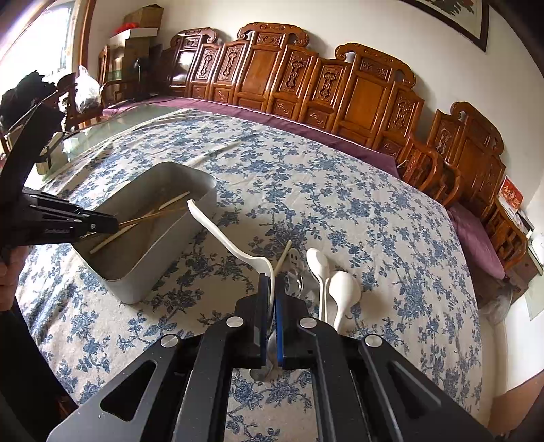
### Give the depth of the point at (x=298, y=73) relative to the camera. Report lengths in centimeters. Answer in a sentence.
The point at (x=298, y=73) sits 104.0 centimeters from the camera.

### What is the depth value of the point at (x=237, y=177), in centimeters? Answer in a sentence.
Along the camera's viewing axis, the point at (x=237, y=177) is 40.1 centimeters out.

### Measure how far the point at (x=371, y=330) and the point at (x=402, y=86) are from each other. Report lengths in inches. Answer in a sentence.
Measured in 3D, the distance from the point at (x=371, y=330) to the point at (x=402, y=86) is 52.1 inches.

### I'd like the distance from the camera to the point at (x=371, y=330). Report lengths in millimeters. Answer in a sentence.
The distance from the camera to the point at (x=371, y=330) is 224 millimeters.

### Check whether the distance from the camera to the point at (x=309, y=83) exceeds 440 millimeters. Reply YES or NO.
YES

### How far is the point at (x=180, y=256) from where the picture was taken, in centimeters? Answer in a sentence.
From where the picture was taken, the point at (x=180, y=256) is about 25.3 centimeters away.

